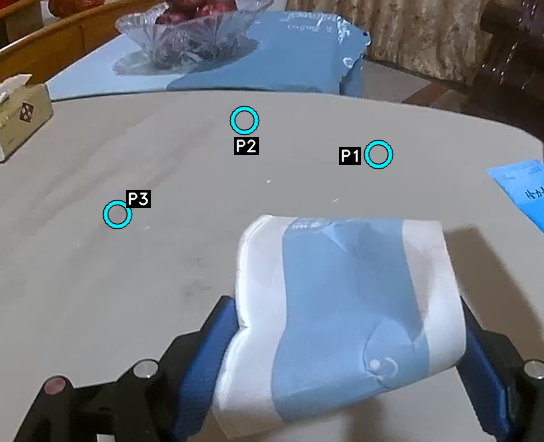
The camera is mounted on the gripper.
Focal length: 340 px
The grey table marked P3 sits 256mm from the camera.
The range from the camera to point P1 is 298mm.
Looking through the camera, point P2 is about 349mm away.
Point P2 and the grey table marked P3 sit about 165mm from each other.
